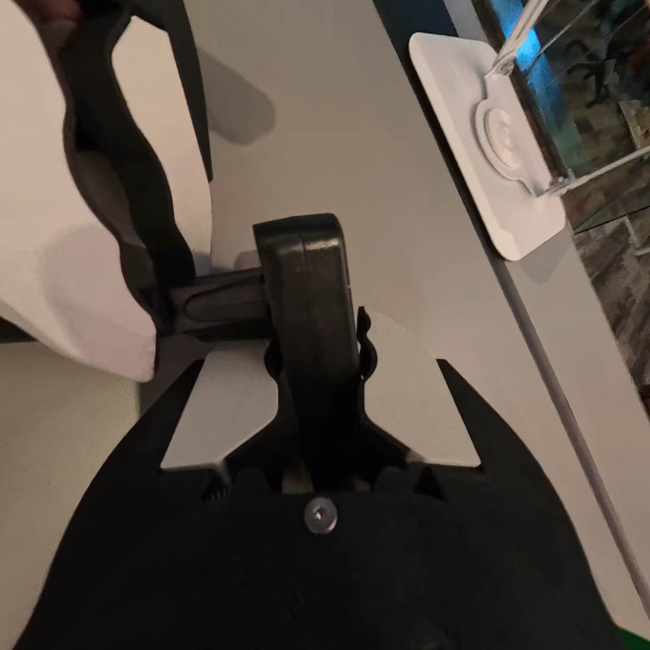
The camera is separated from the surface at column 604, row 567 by 25 cm.
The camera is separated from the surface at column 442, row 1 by 29 cm.
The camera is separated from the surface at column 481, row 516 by 5 cm.
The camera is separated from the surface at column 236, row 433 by 7 cm.
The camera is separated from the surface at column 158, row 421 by 7 cm.
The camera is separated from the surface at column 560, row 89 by 242 cm.
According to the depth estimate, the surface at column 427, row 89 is 24 cm from the camera.
